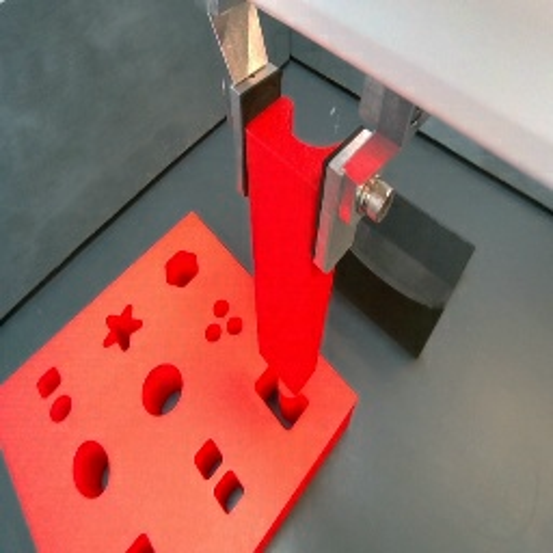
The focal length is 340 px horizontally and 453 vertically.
The range from the camera to the red holed board at pixel (130, 510) is 24.8 cm.
The depth at the point at (35, 469) is 26.4 cm.
From the viewpoint of this photo, the point at (117, 230) is 43.3 cm away.
The point at (117, 230) and the point at (398, 171) are 37.2 cm apart.
The distance between the lens and the point at (502, 264) is 37.6 cm.
From the camera's viewpoint, the farther of the point at (279, 113) and the point at (398, 171) is the point at (398, 171).
The 3D distance between the red holed board at pixel (130, 510) and the point at (279, 113) comes to 23.6 cm.
The z-distance from the camera to the point at (35, 262) is 39.2 cm.
